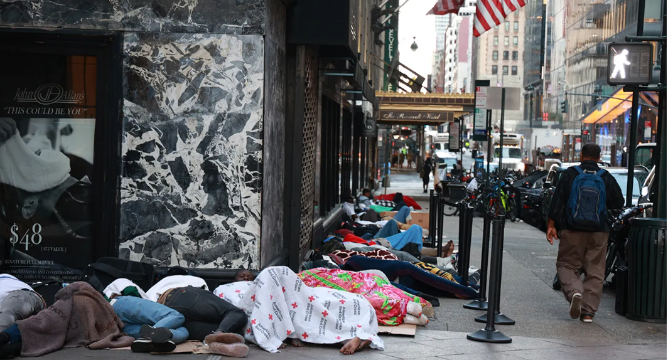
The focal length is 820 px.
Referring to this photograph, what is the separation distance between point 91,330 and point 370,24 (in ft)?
79.0

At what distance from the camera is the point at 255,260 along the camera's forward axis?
325 inches

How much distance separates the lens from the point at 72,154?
825 cm

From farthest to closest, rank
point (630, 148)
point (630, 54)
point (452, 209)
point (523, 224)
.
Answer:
1. point (452, 209)
2. point (523, 224)
3. point (630, 148)
4. point (630, 54)

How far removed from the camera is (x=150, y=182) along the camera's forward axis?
8.18m

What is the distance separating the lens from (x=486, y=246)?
9172 mm

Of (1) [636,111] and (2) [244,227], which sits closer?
(2) [244,227]

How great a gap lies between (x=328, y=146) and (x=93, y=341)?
363 inches

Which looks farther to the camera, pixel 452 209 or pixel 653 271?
pixel 452 209

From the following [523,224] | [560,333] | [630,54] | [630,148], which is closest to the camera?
[560,333]

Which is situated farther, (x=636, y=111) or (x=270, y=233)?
(x=636, y=111)

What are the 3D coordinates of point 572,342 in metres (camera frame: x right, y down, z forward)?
(2.15, 1.46, 7.43)

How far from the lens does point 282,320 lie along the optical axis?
6.71 meters

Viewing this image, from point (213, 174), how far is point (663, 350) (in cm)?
448

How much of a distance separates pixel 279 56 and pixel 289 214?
1.95m

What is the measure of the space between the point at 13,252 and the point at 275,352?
341 centimetres

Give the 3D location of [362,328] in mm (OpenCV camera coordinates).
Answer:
(237, 1236, 6832)

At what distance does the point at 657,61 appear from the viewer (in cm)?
1427

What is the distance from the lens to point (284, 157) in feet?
32.0

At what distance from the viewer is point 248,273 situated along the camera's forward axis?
791 centimetres

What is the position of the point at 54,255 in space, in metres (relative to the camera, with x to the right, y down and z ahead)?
(-2.82, 0.76, 8.31)

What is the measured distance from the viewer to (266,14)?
818 centimetres

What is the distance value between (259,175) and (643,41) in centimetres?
603
